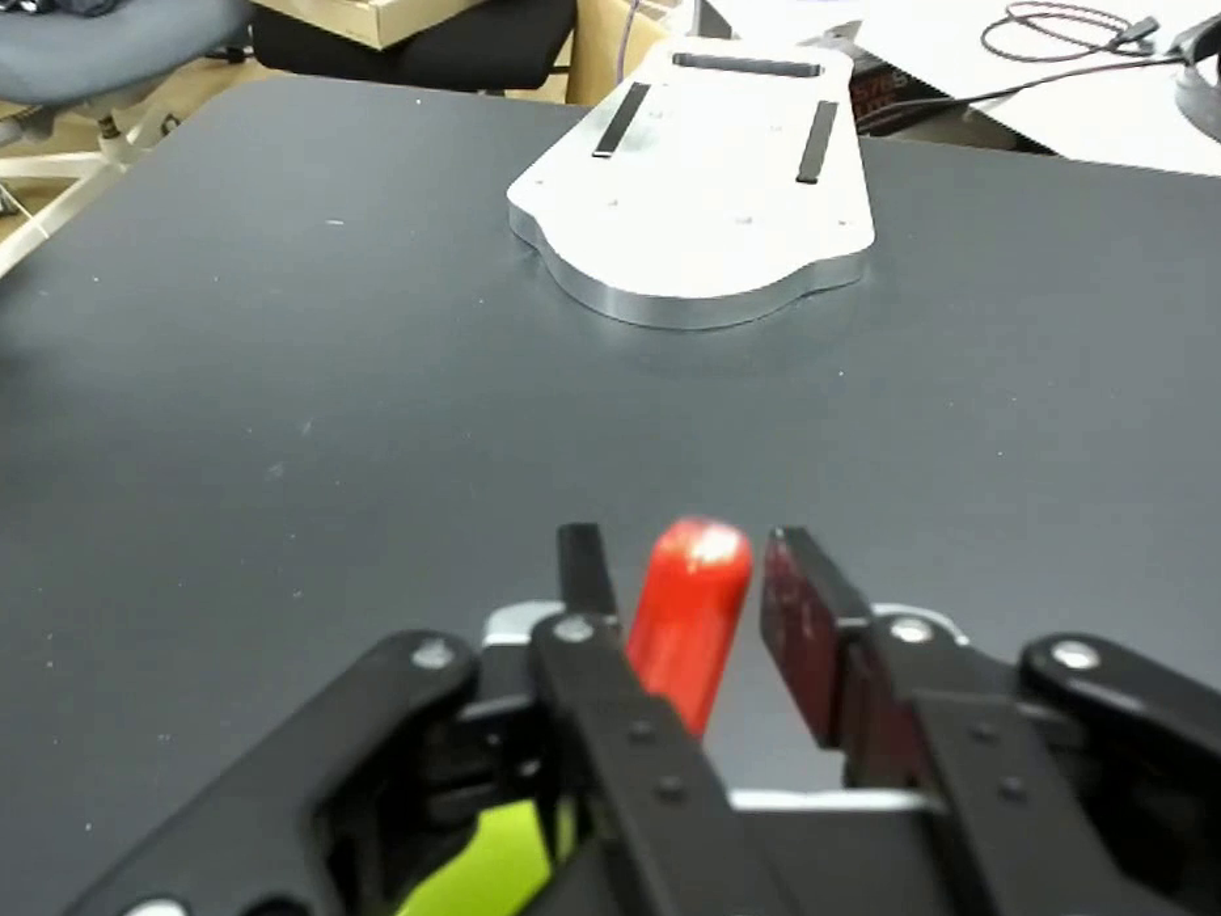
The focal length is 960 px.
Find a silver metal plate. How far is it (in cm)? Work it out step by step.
Location: (685, 237)
Edge pixels: (509, 208), (860, 160)
Apparent span = sqrt((860 - 509)**2 + (208 - 160)**2) = 354 px
Actual span ~ 19.3 cm
Distance = focal length * actual span / apparent span = 960 * 19.3 / 354 = 52.3 cm
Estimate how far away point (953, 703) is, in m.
0.103
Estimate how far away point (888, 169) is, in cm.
55.6
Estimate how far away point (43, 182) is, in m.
1.993
